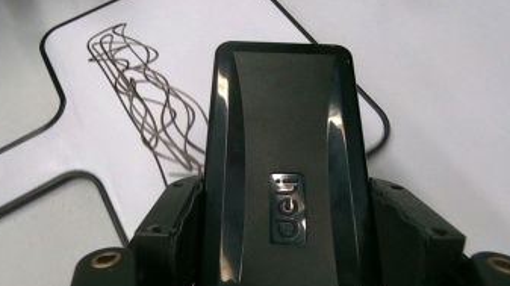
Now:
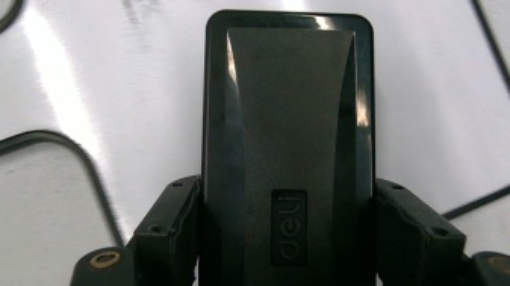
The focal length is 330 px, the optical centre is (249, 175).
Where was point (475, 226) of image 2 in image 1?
hidden
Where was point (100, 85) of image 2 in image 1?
[106, 140]
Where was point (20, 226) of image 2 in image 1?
[60, 231]
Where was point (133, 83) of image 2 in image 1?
[125, 136]
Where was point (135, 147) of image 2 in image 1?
[128, 170]
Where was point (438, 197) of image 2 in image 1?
hidden
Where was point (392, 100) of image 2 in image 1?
hidden
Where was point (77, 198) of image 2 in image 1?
[95, 208]
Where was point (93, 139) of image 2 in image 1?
[102, 170]
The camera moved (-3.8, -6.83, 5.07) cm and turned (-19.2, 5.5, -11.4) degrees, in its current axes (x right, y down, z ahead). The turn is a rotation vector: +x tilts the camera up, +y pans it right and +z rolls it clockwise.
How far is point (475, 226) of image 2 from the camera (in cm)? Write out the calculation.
Match in image 1: hidden, so can't triangulate
Depth: about 12.6 cm
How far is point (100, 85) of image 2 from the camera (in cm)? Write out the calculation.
Match in image 1: (106, 140)
Lens distortion: small
With the camera's turn undone = (106, 140) rotated by (19.2, -5.5, 11.4) degrees = (70, -23)
Shift in y = -23 - 85 = -108 px
Pixels from centre = -23 - 175 = -198 px
Depth = (focal length * move down - pixels from centre * move ahead) / shift = (330 * (-6.83) - (-198) * 5.07) / (-108) = (-2253.9 - (-1003.86)) / (-108) = -1250.04 / (-108) = 11.6 cm
